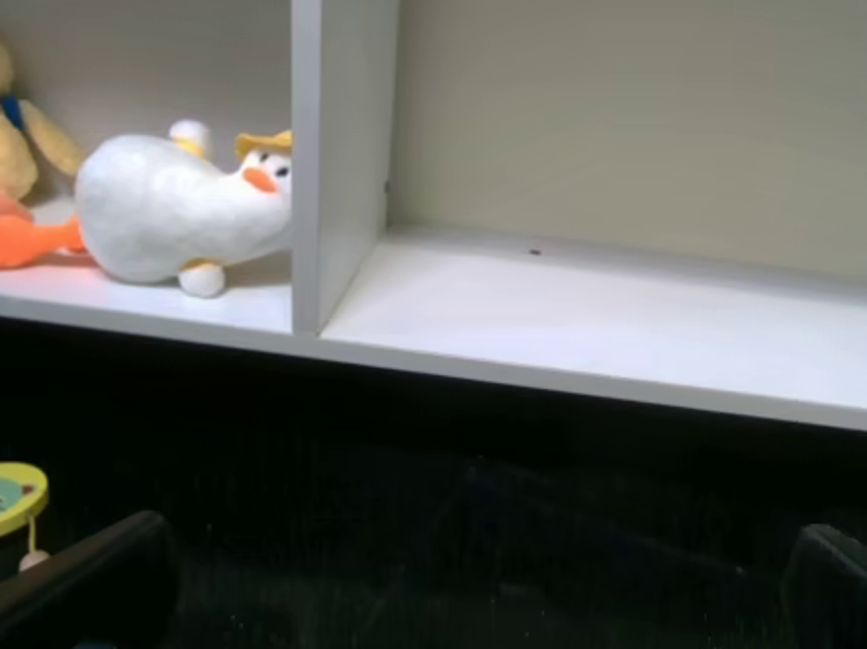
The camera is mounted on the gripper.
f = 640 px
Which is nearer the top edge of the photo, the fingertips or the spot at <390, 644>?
the fingertips

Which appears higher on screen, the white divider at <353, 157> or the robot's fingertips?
the white divider at <353, 157>

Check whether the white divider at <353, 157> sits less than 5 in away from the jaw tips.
no

